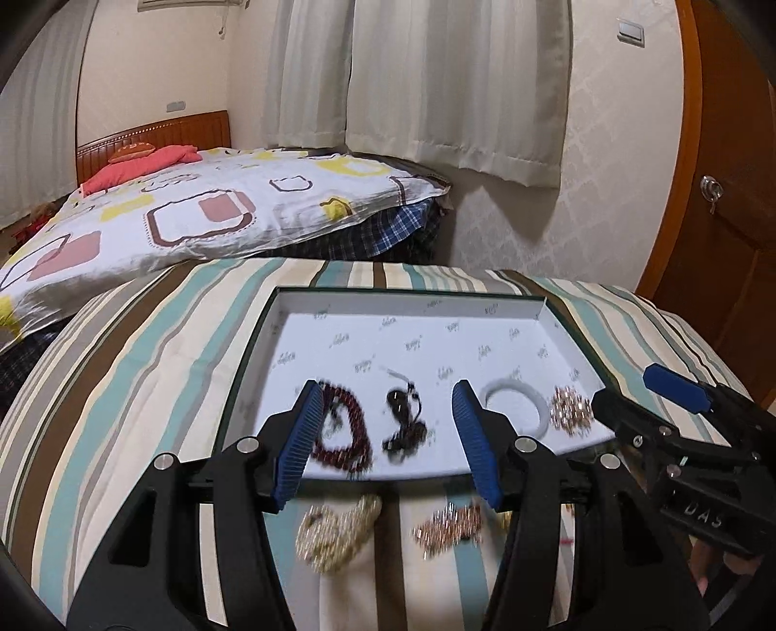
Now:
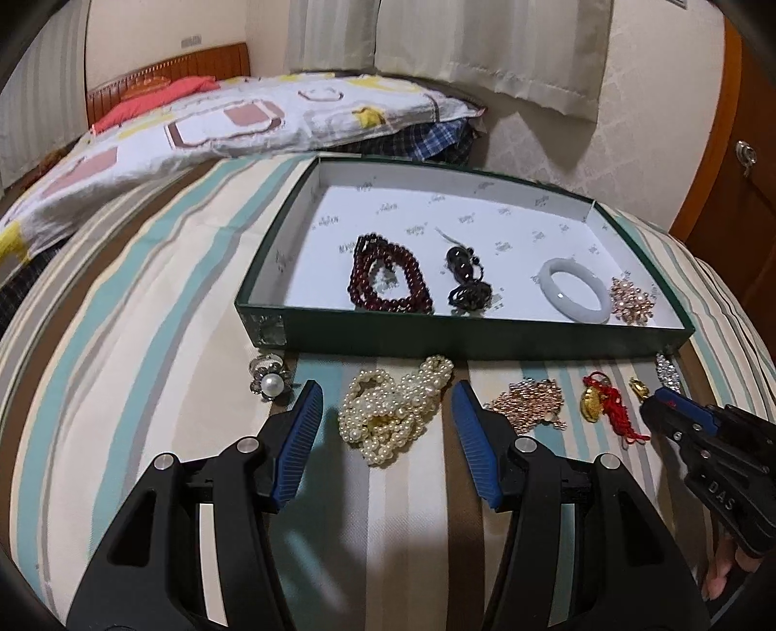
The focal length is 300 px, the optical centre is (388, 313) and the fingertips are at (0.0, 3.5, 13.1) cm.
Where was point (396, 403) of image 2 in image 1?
[334, 537]
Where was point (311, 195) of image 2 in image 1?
[272, 328]
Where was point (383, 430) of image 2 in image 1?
[327, 553]
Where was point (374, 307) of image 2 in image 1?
[319, 458]
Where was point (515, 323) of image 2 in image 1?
[436, 478]
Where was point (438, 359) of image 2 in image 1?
[371, 499]
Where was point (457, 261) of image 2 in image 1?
[394, 404]
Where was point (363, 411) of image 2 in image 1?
[312, 541]
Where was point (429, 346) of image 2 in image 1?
[362, 491]
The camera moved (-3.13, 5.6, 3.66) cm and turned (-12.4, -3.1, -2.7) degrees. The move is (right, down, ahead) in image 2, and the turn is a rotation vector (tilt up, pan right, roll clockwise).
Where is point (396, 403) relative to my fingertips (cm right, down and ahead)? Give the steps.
In image 1: (334, 537)
Lens distortion: too large to triangulate
Depth by eye ≈ 12.2 cm
Right of the camera = (x - centre x) * depth / focal length = (396 - 388) * 12.2 / 300 = 0.3 cm
Down from the camera = (y - centre y) * depth / focal length = (403 - 313) * 12.2 / 300 = 3.7 cm
Offset = (right, down, depth) - fingertips = (0.3, 3.7, 12.2) - (0.0, 3.5, 13.1) = (0.3, 0.2, -0.9) cm
Between the fingers? yes
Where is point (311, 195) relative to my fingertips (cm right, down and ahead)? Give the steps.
In image 1: (272, 328)
Lens distortion: too large to triangulate
Depth by eye ≈ 25.3 cm
Right of the camera ≈ -7.0 cm
Down from the camera ≈ -10.8 cm
Offset = (right, down, depth) - fingertips = (-7.0, -10.8, 25.3) - (0.0, 3.5, 13.1) = (-7.0, -14.3, 12.2) cm
Between the fingers? no
